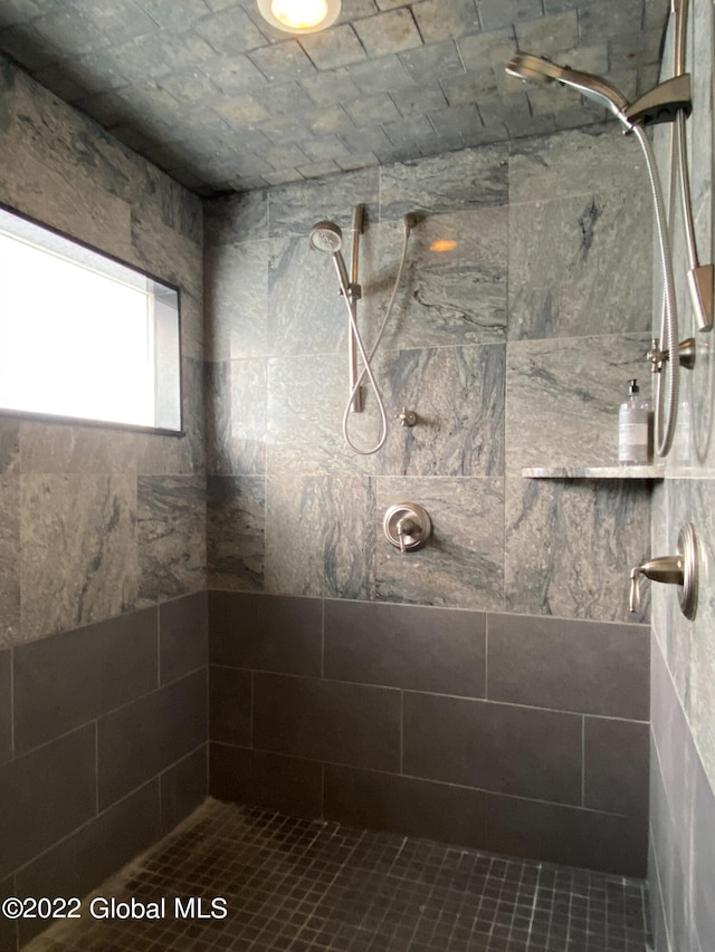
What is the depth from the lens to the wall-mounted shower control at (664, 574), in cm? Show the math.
Edges: (688, 523), (688, 620)
Physical size parallel to the image plane ≈ 17.1 cm
Size in the image = 620 - 523 = 97 px
Focal length ≈ 600 px
Depth = focal length · physical size / size in the image = 600 · 17.1 / 97 = 105.8 cm
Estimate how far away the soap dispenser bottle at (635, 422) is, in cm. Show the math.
Edges: (635, 378), (634, 465)
Physical size parallel to the image plane ≈ 24.1 cm
Size in the image = √((635 - 634)² + (465 - 378)²) = 87 px
Depth = focal length · physical size / size in the image = 600 · 24.1 / 87 = 166.2 cm
